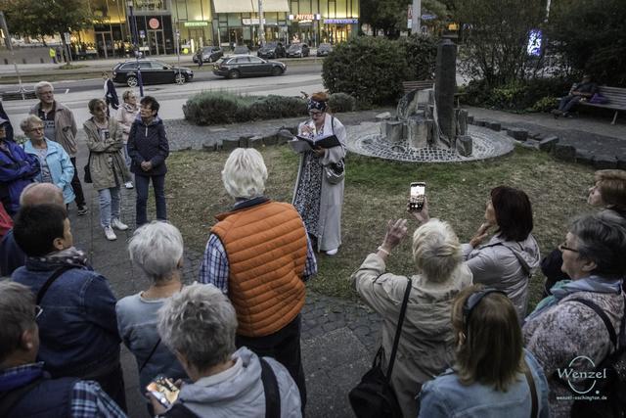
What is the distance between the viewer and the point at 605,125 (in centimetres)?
1266

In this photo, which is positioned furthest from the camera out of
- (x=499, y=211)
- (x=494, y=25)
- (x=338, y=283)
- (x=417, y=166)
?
(x=494, y=25)

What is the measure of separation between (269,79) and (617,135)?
18.6m

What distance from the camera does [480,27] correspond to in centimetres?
1499

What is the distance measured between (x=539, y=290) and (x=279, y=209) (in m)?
3.39

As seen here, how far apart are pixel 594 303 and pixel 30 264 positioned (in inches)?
111

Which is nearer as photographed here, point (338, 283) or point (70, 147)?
point (338, 283)

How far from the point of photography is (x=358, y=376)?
3697mm

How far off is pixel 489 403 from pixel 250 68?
1081 inches

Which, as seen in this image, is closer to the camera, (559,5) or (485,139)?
(485,139)

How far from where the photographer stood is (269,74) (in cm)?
2802

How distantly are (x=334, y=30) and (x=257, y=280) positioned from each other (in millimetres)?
55400

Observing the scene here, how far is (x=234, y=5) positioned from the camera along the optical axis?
47.5 metres

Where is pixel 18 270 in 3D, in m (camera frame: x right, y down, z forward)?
(-1.60, 0.33, 2.51)

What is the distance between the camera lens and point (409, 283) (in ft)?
7.57

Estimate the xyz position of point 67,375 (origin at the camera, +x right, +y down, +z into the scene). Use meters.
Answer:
(-1.30, 0.88, 2.46)

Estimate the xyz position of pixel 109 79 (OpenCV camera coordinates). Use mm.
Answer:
(-4838, -3063, 10984)

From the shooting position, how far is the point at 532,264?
9.93ft

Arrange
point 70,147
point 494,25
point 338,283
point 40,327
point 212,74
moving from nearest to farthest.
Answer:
point 40,327
point 338,283
point 70,147
point 494,25
point 212,74

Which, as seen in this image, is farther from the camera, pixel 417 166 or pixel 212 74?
pixel 212 74

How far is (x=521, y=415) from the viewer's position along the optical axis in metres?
1.79

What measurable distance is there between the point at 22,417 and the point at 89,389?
0.22 metres

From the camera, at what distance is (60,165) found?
5570mm
